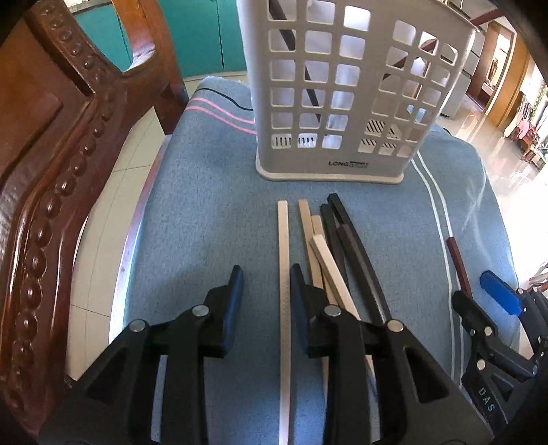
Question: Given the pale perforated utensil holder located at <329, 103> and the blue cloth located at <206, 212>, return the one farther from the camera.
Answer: the blue cloth

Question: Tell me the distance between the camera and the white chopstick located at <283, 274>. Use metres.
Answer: roughly 0.119 m

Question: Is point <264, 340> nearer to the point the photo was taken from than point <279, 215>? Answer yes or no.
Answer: yes

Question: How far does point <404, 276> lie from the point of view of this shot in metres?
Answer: roughly 0.115 m

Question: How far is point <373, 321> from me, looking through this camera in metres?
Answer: roughly 0.103 m

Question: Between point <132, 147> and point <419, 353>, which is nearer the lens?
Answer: point <419, 353>

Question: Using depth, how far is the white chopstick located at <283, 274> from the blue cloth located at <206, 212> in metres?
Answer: roughly 0.063 m

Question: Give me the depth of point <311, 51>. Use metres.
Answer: roughly 0.071 m

